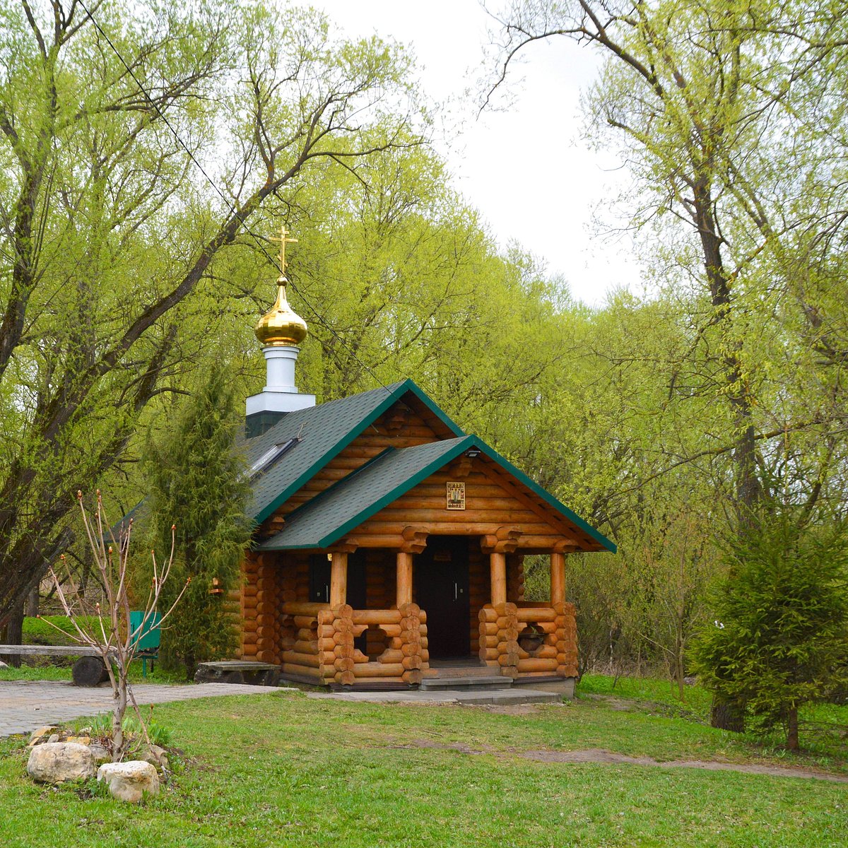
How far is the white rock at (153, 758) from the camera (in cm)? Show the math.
Opposite edges: (141, 750), (169, 764)
Real size: about 24.2 cm
Size in pixels = sqrt((169 - 141)^2 + (764 - 750)^2) = 31 px
Focal length: about 1060 px
Distance from the camera = focal length * real size / size in pixels = 1060 * 24.2 / 31 = 827.5 cm
